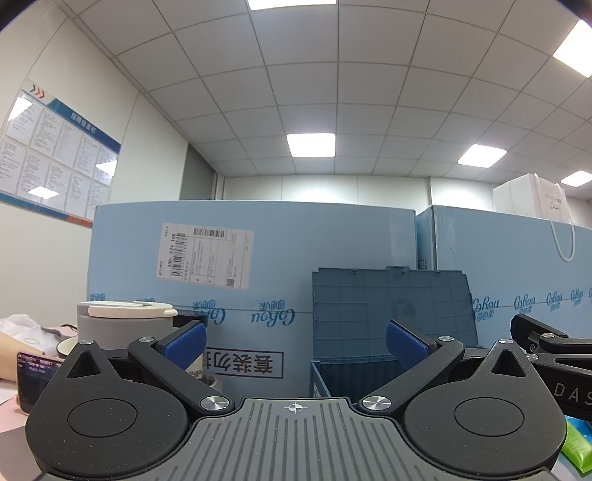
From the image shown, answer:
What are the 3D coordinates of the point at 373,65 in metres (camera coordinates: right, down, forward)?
(0.638, -1.577, 1.841)

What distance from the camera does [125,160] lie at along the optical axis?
2.075 metres

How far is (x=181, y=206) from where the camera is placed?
345 mm

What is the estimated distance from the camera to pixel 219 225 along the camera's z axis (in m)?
0.345

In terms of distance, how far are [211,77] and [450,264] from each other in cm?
254.9

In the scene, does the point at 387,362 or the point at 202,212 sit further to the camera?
the point at 202,212

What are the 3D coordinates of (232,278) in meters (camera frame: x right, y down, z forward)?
(-0.081, 0.030, 0.340)

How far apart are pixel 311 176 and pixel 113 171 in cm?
302.5

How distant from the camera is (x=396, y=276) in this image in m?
0.307

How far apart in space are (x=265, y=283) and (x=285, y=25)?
2019mm

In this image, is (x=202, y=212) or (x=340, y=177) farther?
(x=340, y=177)

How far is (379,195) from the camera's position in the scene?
4093 millimetres

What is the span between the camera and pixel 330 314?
28.1cm

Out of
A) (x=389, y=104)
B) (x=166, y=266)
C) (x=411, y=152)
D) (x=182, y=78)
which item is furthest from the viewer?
(x=411, y=152)

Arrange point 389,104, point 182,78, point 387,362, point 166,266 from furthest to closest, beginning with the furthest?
point 389,104 > point 182,78 > point 166,266 > point 387,362

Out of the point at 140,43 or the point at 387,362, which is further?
the point at 140,43

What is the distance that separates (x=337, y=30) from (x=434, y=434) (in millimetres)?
2222

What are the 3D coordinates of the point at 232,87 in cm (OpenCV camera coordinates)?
(-61.1, -158.2, 221.9)

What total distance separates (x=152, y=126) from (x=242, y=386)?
2.992 m

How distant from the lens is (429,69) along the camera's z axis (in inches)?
68.77

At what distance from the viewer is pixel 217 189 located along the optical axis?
14.169ft

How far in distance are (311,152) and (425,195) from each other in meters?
1.948

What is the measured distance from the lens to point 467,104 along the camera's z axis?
81.91 inches
